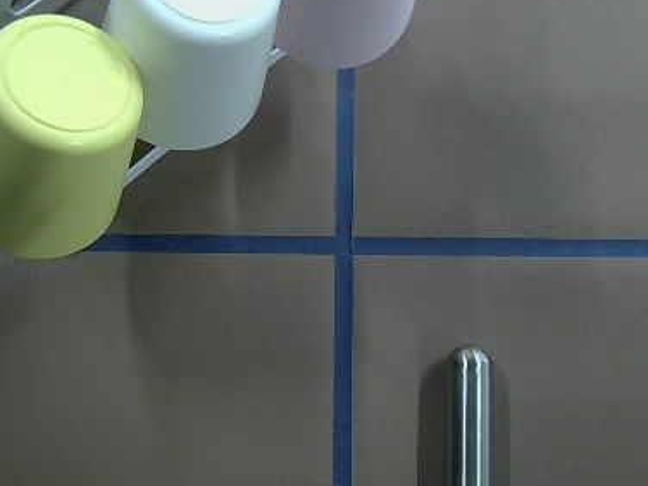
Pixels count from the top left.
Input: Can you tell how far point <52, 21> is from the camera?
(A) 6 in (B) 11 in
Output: (B)
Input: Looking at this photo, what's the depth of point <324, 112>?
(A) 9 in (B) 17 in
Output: (B)
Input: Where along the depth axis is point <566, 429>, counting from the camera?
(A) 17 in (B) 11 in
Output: (A)
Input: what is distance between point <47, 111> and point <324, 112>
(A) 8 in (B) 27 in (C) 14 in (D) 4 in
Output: (A)
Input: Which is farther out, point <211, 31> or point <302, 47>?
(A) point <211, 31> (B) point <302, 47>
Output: (B)
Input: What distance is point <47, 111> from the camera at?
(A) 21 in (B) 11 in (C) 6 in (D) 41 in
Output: (B)
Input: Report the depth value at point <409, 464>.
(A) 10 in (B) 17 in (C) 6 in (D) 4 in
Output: (B)
